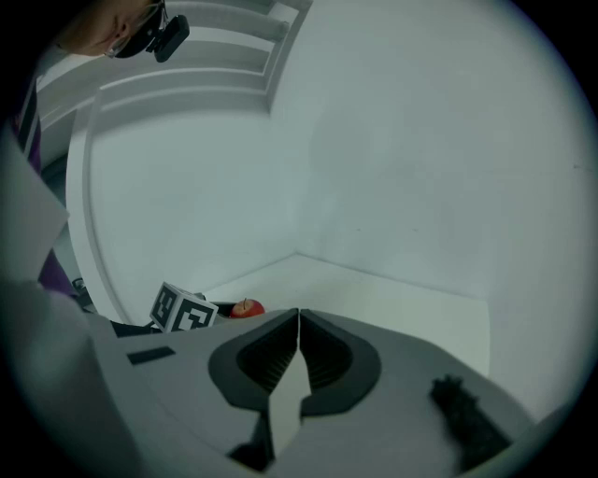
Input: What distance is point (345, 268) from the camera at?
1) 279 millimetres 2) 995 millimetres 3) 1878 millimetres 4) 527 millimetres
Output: 4)
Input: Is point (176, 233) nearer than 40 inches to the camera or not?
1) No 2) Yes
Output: 2)
